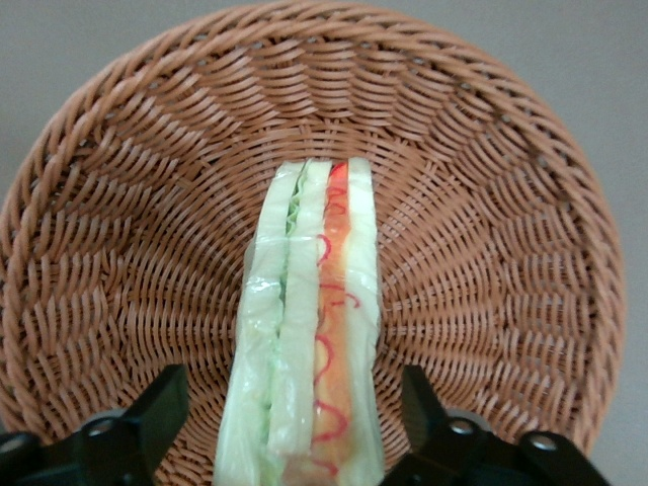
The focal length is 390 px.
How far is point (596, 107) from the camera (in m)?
0.218
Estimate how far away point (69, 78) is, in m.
0.209
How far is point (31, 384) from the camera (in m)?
0.185
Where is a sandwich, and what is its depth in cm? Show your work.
Pixel: (309, 334)
Edges: (237, 321), (380, 321)
Size in pixels = 380 - 237 = 143 px
Real size ≈ 5.1 cm
Depth = focal length · real size / size in pixels = 390 · 5.1 / 143 = 13.9 cm
